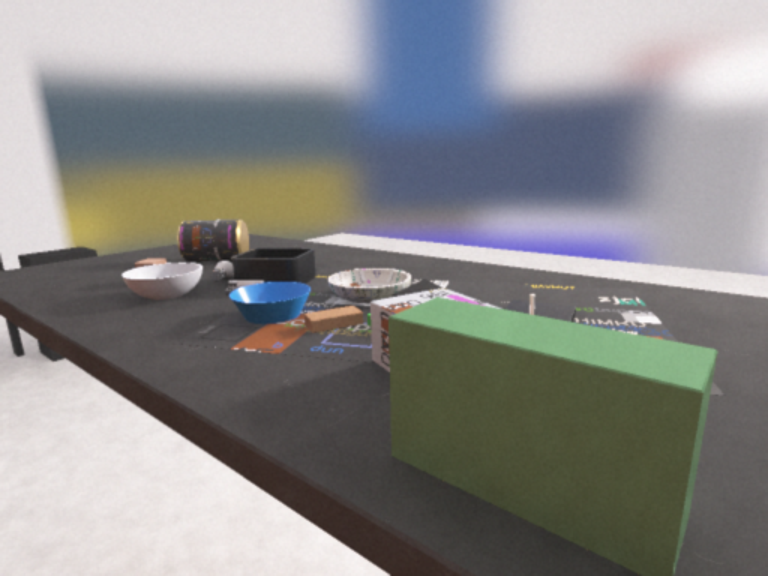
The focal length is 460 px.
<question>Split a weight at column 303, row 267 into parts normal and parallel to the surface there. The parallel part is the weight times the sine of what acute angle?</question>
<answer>90 deg</answer>
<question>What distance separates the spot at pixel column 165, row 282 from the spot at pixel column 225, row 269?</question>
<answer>118 mm</answer>
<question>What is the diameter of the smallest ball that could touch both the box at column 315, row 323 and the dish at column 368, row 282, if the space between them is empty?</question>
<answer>36 mm</answer>
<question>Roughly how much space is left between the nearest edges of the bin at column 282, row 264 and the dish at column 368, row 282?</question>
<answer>60 mm</answer>
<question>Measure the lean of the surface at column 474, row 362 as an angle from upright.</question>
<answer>0 deg</answer>
